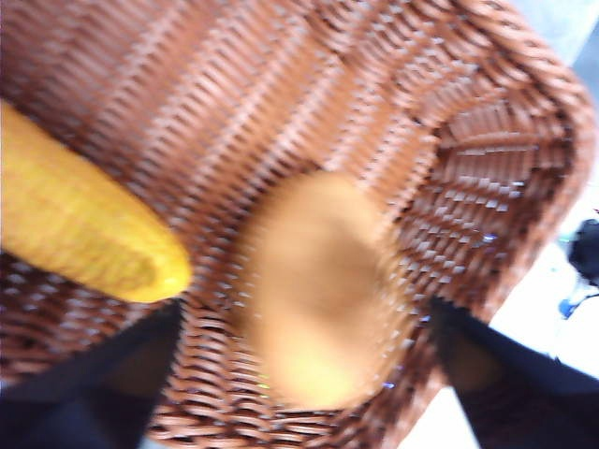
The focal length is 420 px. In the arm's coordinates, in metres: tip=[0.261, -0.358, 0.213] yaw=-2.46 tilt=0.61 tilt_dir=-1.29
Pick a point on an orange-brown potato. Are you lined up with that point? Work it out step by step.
Orange-brown potato: at (323, 290)
Where the gripper would land, going straight down: (271, 310)
Error right in the image ≈ 0.025 m
Error up in the image ≈ 0.010 m
Image right, in the arm's axes = (cos(yaw), sin(yaw)) = (cos(-2.46), sin(-2.46)) = (-0.777, -0.630)
Image up, in the arm's axes = (-sin(yaw), cos(yaw)) = (0.630, -0.777)
Move = error right × image right + error up × image up = 0.025 × (-0.777, -0.630) + 0.010 × (0.630, -0.777) = (-0.013, -0.024) m
Target = tip + move = (0.261, -0.358) + (-0.013, -0.024) = (0.248, -0.382) m
Distance to move = √((-0.013)² + (-0.024)²) = 0.027 m
Lined up (within 0.02 m)? 0.027 ≥ 0.02, so no
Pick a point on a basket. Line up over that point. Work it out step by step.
Basket: at (467, 140)
Where the gripper would land, going straight down: (271, 310)
Error right in the image ≈ 0.107 m
Error up in the image ≈ 0.090 m
Image right, in the arm's axes = (cos(yaw), sin(yaw)) = (cos(-2.46), sin(-2.46)) = (-0.777, -0.630)
Image up, in the arm's axes = (-sin(yaw), cos(yaw)) = (0.630, -0.777)
Move = error right × image right + error up × image up = 0.107 × (-0.777, -0.630) + 0.090 × (0.630, -0.777) = (-0.026, -0.137) m
Target = tip + move = (0.261, -0.358) + (-0.026, -0.137) = (0.235, -0.495) m
Distance to move = √((-0.026)² + (-0.137)²) = 0.139 m
Lined up to begin with (within 0.02 m)? 0.139 ≥ 0.02, so no
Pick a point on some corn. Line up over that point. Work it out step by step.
Corn: at (84, 214)
Where the gripper would land, going straight down: (271, 310)
Error right in the image ≈ -0.074 m
Error up in the image ≈ 0.037 m
Image right, in the arm's axes = (cos(yaw), sin(yaw)) = (cos(-2.46), sin(-2.46)) = (-0.777, -0.630)
Image up, in the arm's axes = (-sin(yaw), cos(yaw)) = (0.630, -0.777)
Move = error right × image right + error up × image up = -0.074 × (-0.777, -0.630) + 0.037 × (0.630, -0.777) = (0.081, 0.018) m
Target = tip + move = (0.261, -0.358) + (0.081, 0.018) = (0.342, -0.340) m
Distance to move = √(0.081² + 0.018²) = 0.083 m
Lined up to begin with (within 0.02 m)? 0.083 ≥ 0.02, so no
